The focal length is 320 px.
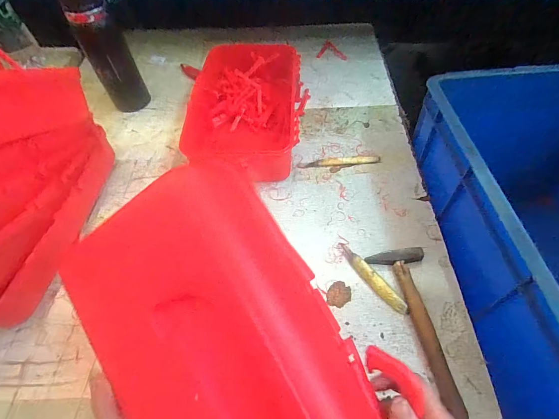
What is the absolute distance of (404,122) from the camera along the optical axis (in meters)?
0.692

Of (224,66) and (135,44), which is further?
(135,44)

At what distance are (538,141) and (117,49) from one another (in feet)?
3.575

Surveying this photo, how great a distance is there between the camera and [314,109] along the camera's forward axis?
2.398 feet

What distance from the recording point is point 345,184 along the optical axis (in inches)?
23.48

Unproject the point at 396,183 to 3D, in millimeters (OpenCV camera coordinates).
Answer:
(221, -50, 588)

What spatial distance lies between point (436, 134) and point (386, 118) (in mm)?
162

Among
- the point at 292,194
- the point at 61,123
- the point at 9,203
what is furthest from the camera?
the point at 292,194

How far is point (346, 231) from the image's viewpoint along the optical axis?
0.534 meters

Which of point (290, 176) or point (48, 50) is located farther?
point (48, 50)

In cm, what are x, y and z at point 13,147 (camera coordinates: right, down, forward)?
(-31.7, -7.4, 41.1)

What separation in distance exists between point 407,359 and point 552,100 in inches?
33.21

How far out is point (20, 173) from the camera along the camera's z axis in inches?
16.56

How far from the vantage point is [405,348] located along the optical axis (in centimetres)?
42.0

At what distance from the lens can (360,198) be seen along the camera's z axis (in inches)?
22.60

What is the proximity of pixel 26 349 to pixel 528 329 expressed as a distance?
2.105ft

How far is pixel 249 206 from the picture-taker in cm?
28.0

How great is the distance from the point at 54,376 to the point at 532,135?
1202 mm

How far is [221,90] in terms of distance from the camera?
73.4cm

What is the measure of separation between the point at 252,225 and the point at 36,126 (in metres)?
0.352

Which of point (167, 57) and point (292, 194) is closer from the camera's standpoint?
point (292, 194)

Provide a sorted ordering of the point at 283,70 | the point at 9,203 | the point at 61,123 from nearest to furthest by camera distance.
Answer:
the point at 9,203 → the point at 61,123 → the point at 283,70

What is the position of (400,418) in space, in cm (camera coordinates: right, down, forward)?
(9.7, 16.7, 25.0)
